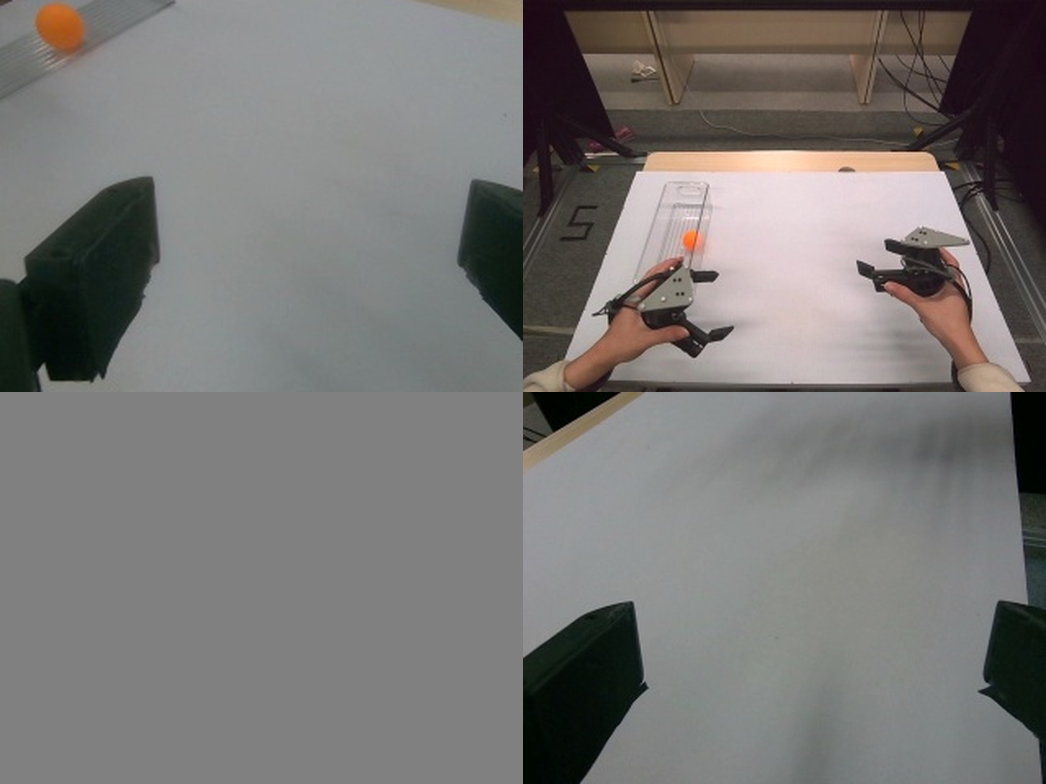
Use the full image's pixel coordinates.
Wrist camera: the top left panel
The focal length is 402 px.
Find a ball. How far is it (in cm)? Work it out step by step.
Location: (59, 26)
Edges: (59, 2), (59, 50)
Size in pixels = 50 - 2 = 48 px
Physical size ≈ 4.2 cm
Depth = focal length * physical size / size in pixels = 402 * 4.2 / 48 = 35.2 cm
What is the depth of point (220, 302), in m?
0.20
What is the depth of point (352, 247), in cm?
21.1
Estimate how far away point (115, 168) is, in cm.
27.0
